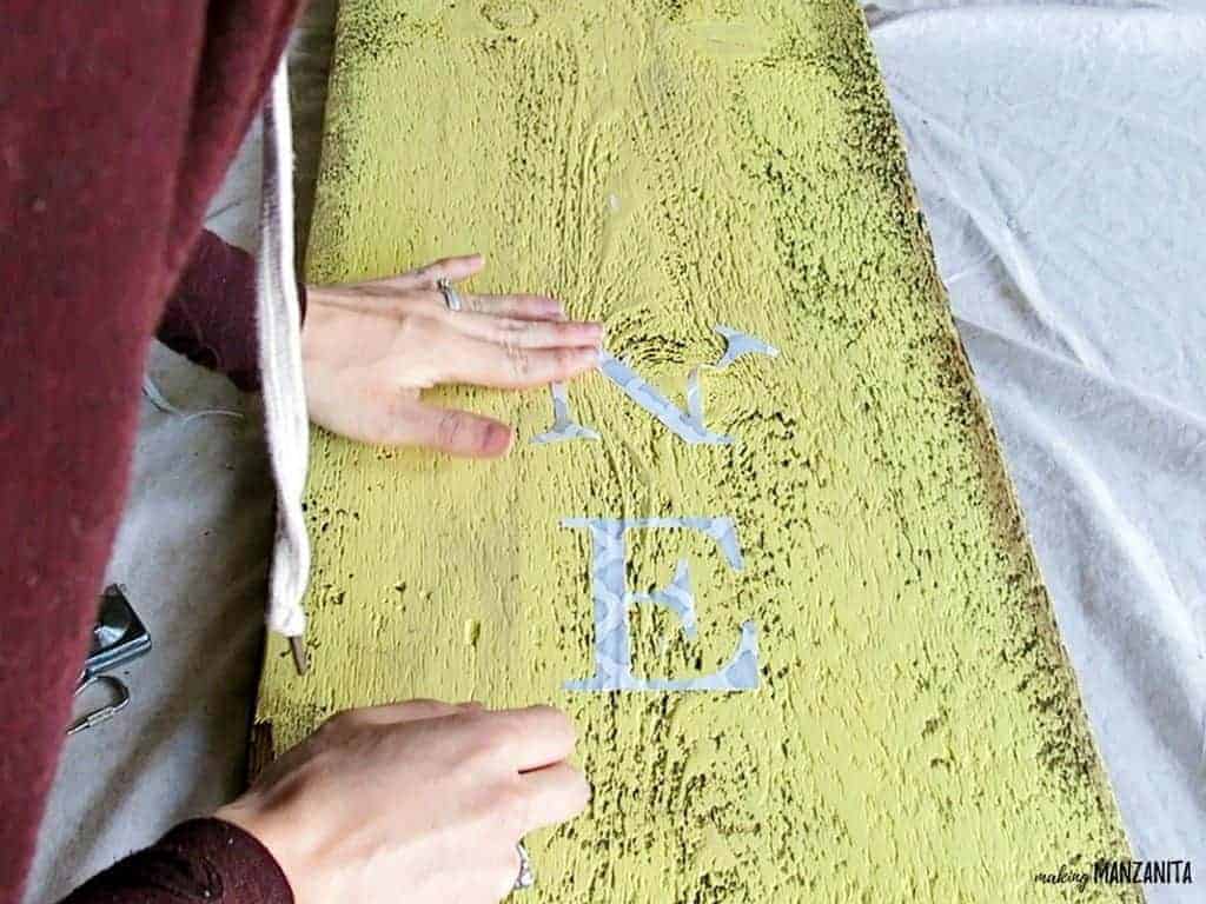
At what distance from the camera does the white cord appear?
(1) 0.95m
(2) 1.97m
(1) 0.95m

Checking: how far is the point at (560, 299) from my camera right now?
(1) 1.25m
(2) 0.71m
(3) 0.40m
(1) 1.25m

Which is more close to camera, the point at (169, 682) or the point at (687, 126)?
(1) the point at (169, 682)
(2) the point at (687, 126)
(1) the point at (169, 682)

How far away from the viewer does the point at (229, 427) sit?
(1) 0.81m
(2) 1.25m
(2) 1.25m

